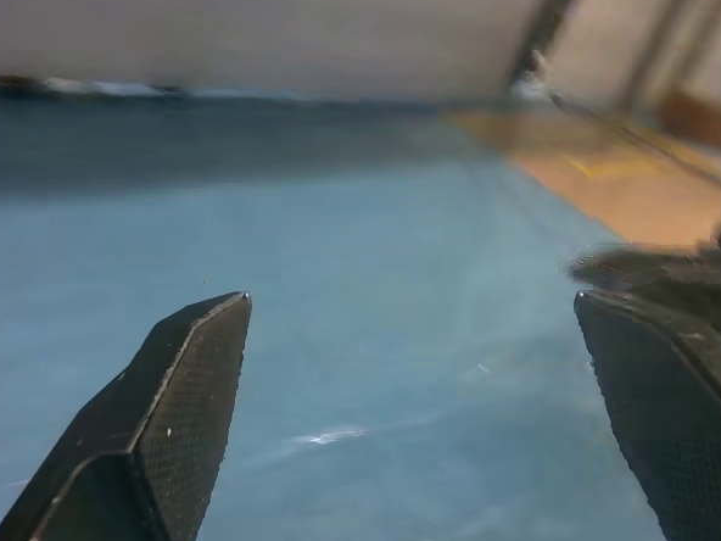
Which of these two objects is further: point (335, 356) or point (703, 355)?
point (335, 356)

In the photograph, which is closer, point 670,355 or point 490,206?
point 670,355

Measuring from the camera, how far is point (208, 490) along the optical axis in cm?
7.7

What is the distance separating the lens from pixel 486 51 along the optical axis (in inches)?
31.66

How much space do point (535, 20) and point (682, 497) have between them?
0.897 m

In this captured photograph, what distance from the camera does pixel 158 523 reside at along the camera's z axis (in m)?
0.063

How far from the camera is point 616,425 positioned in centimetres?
8.8

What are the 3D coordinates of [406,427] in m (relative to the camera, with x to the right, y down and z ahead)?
(0.021, 0.071, 0.218)

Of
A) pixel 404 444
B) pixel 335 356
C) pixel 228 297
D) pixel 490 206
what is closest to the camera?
pixel 228 297

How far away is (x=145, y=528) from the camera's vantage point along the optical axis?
62 mm

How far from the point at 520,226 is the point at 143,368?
1.154ft

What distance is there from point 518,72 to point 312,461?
2.559 ft

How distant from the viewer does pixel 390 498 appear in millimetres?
191

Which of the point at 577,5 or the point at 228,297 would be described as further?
the point at 577,5

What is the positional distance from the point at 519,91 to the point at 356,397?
687 millimetres

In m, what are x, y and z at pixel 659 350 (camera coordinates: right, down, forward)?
(0.047, 0.013, 0.075)

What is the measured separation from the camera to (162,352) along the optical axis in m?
0.071

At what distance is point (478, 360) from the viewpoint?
0.256 meters

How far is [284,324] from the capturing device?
25.6 cm

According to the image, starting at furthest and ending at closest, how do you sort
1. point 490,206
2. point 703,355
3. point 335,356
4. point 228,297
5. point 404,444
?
1. point 490,206
2. point 335,356
3. point 404,444
4. point 228,297
5. point 703,355

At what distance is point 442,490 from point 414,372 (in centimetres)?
6.1

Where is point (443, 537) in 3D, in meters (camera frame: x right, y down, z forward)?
(0.032, 0.101, 0.182)
